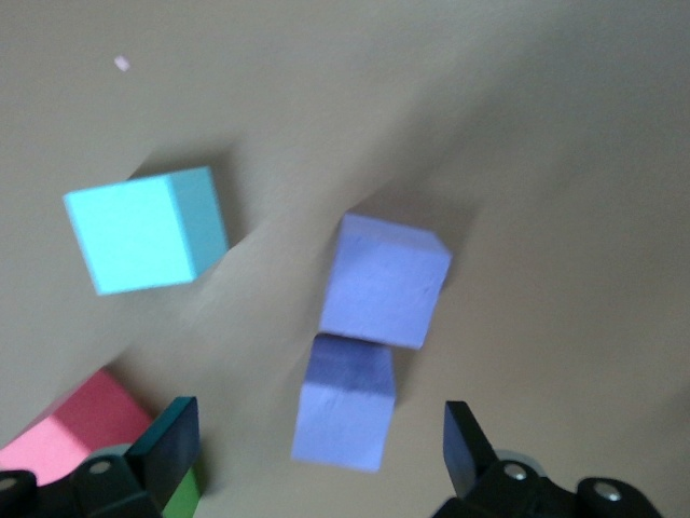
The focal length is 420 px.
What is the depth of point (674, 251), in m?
0.284
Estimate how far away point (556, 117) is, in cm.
26.1
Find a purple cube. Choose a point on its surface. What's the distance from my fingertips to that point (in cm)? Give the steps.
Where the fingertips would meet: at (322, 421), depth ≈ 16.4 cm
Purple cube: at (384, 282), depth ≈ 23.5 cm
Ahead = object depth - fingertip depth = 23.5 - 16.4 = 7.1 cm
Right of the fingertips ≈ 3.0 cm
Down from the fingertips ≈ -5.2 cm
Total distance = √(ahead² + right² + down²) = √(7.1² + 3.0² + (-5.2)²) = 9.3 cm
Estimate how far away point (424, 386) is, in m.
0.323
